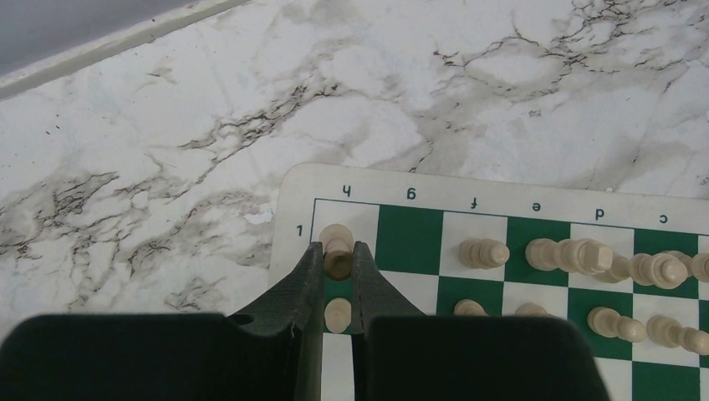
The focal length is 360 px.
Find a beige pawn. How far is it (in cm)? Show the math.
Pixel: (483, 252)
Edges: (484, 239), (484, 268)
Span in the image = 268 - 239 = 29 px
Physical span ≈ 1.4 cm
Depth = focal length · physical span / span in the image = 360 · 1.4 / 29 = 17.4 cm
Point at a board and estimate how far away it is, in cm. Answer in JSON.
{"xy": [412, 213], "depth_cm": 20.9}
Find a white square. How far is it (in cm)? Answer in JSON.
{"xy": [466, 225], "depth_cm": 20.8}
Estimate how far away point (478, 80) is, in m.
0.220
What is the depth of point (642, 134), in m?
0.216
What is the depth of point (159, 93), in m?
0.219
